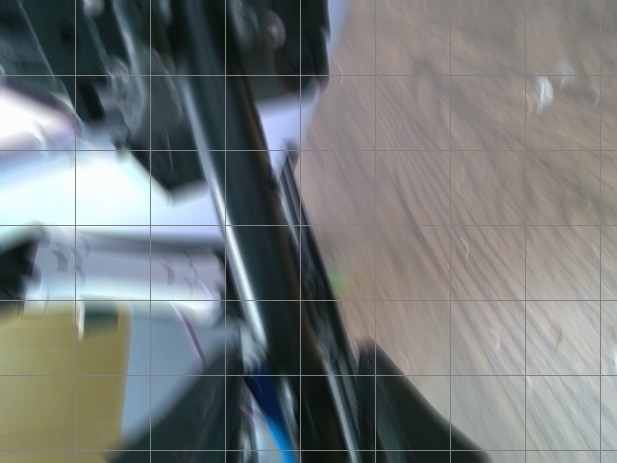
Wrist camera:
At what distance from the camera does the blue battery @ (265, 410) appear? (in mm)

~85 millimeters

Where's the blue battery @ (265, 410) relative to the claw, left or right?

left

